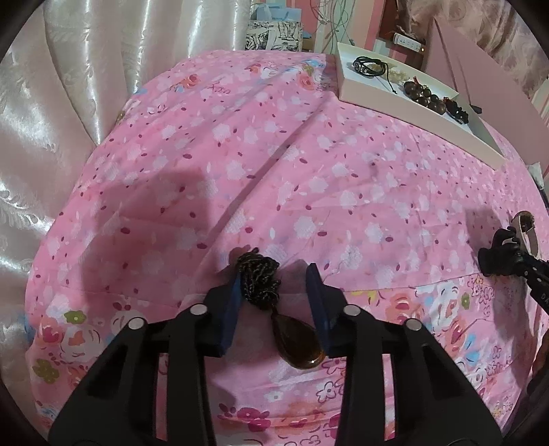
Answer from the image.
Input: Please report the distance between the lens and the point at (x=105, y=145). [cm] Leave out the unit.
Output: 17.5
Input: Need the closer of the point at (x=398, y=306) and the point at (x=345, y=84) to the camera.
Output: point at (x=398, y=306)
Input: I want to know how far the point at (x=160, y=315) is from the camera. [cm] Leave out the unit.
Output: 10.3
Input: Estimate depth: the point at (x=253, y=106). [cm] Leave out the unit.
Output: 16.9
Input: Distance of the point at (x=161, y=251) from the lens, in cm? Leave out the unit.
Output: 11.7
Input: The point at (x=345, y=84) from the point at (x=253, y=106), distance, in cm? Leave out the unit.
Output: 12.8
